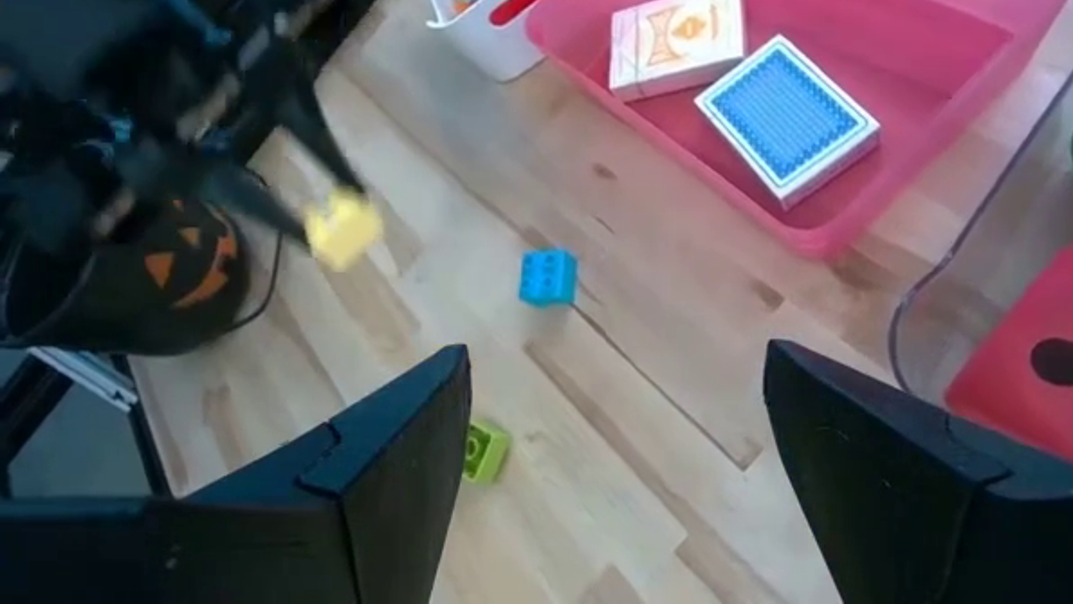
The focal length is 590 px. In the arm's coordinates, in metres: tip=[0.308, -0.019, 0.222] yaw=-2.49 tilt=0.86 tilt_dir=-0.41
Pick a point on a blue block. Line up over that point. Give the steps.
Blue block: at (547, 278)
Where the gripper would land: (820, 453)
Gap right in the image ≈ -0.146 m
Gap up in the image ≈ 0.112 m
Image right, in the arm's axes = (cos(yaw), sin(yaw)) = (cos(-2.49), sin(-2.49)) = (-0.795, -0.606)
Image up, in the arm's axes = (-sin(yaw), cos(yaw)) = (0.606, -0.795)
Move = gap right × image right + gap up × image up = -0.146 × (-0.795, -0.606) + 0.112 × (0.606, -0.795) = (0.184, -0.001) m
Goal = tip + move = (0.308, -0.019) + (0.184, -0.001) = (0.492, -0.020) m
Length of the move = √(0.184² + (-0.001)²) = 0.184 m
Already lined up (within 0.02 m)? 0.184 ≥ 0.02, so no
